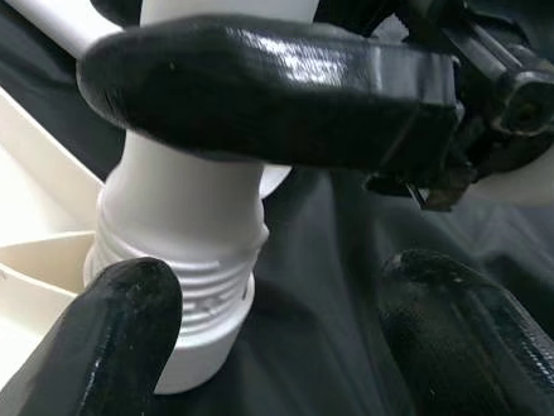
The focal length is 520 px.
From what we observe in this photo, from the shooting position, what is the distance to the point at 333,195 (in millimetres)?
297

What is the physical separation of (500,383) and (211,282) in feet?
0.33

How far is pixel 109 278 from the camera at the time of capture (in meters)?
0.08

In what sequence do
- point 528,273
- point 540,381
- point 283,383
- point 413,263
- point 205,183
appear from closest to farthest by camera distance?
1. point 540,381
2. point 413,263
3. point 205,183
4. point 283,383
5. point 528,273

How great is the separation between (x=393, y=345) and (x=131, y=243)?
0.08m

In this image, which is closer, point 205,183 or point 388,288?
point 388,288

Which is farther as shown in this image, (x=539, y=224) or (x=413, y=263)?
(x=539, y=224)

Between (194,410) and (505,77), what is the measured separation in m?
0.15

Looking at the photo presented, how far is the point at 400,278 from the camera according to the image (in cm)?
9.1

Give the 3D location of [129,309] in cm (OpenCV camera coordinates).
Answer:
(-2.1, 1.5, 7.3)

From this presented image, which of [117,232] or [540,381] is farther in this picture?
[117,232]

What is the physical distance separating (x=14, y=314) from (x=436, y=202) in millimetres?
136

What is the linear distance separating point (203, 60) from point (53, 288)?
116 mm

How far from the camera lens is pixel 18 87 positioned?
10.95 inches

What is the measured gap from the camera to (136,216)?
0.14m

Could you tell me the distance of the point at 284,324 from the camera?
22.5 cm

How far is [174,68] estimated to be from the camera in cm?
7.8

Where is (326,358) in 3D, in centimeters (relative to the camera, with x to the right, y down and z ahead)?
(2.0, 6.3, 21.7)

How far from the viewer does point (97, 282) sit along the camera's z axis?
8.1 centimetres

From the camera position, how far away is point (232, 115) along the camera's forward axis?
0.08m

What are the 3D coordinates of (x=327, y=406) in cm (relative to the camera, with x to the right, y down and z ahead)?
(2.0, 7.7, 20.1)

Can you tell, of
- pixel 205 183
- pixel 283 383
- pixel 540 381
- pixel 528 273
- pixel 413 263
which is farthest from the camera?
pixel 528 273
